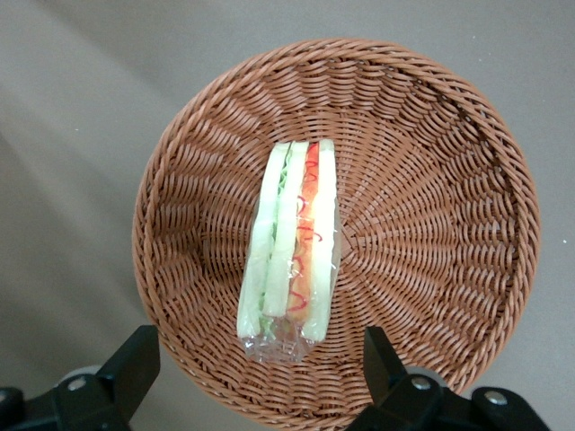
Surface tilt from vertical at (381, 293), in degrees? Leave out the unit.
87
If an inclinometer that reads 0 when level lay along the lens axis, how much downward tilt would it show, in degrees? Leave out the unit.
83
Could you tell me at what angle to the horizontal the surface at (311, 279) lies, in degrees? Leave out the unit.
41
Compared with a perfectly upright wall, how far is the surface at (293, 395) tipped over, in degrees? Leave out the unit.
35
